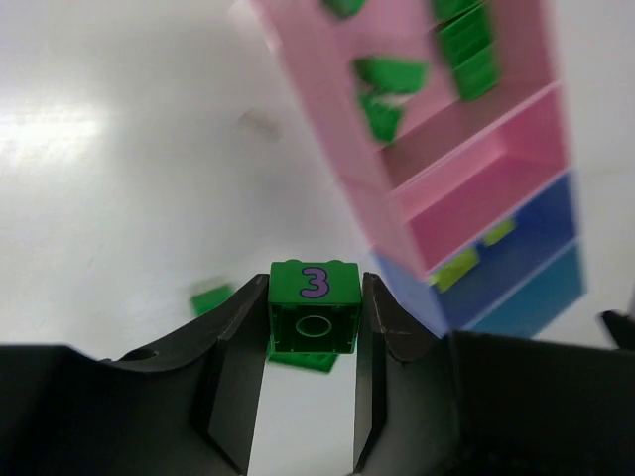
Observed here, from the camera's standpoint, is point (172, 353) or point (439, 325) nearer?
point (172, 353)

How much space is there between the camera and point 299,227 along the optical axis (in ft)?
1.028

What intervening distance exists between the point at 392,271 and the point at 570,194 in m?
0.168

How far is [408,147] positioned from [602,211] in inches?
13.29

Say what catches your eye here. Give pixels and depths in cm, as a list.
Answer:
- dark green brick (315,308): 12.9 cm

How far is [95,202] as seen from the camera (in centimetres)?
24.8

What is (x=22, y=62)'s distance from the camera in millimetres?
212

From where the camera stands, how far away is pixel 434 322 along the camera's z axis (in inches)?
12.72

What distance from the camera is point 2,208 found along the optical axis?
0.229m

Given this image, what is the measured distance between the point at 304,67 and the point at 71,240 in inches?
7.30

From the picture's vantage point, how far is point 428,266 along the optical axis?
29.5cm

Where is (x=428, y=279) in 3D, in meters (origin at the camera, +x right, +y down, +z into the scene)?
(0.081, 0.027, 0.285)

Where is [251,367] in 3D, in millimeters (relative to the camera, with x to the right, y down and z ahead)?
(-19, 37, 113)

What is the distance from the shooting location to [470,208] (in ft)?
1.078

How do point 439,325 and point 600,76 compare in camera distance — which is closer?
point 439,325

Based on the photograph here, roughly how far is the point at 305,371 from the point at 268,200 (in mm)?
168

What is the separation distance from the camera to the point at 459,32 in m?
0.293

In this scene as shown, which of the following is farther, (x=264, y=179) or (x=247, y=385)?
(x=264, y=179)
